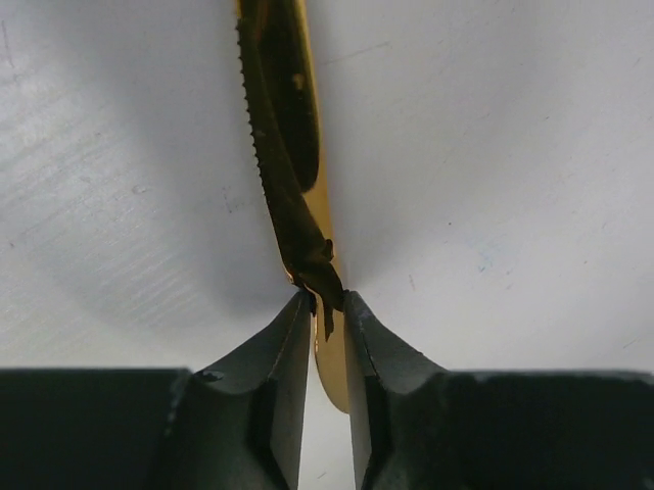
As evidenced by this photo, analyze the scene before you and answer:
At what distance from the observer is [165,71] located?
0.091 metres

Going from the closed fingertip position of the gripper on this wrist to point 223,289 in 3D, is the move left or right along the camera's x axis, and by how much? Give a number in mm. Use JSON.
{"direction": "left", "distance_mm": 33}

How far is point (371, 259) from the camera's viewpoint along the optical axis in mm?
149

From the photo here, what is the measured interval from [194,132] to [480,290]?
0.141 m

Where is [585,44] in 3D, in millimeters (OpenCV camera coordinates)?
(81, -65, 125)

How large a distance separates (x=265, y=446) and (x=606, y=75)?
0.156 metres

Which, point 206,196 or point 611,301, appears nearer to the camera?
point 206,196

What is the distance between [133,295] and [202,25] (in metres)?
0.080

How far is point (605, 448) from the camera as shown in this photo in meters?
0.030

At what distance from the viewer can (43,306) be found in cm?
11.5

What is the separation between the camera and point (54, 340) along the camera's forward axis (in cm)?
12.3

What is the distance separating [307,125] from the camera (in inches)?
4.24

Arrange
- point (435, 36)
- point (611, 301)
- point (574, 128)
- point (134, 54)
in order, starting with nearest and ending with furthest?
point (134, 54) → point (435, 36) → point (574, 128) → point (611, 301)

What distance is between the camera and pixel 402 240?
0.486 feet

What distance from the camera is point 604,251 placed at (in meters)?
0.202

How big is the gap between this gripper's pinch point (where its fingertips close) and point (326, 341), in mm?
24

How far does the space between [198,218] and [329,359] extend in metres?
0.088

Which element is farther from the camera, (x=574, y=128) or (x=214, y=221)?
(x=574, y=128)

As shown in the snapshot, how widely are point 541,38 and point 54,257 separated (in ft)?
0.503

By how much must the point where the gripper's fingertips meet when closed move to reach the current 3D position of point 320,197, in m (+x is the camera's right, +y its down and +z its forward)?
(-0.001, -0.034, -0.025)

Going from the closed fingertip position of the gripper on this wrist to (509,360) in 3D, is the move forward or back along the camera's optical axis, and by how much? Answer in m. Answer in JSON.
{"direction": "forward", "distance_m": 0.087}

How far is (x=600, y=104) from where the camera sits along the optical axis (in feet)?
0.468

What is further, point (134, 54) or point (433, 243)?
point (433, 243)

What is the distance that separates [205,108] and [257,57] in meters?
0.018

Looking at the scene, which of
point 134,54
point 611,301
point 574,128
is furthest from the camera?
point 611,301

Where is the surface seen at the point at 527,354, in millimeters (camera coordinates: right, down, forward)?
(120, 62, 240)

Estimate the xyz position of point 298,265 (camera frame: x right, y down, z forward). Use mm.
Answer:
(-10, 5, 136)
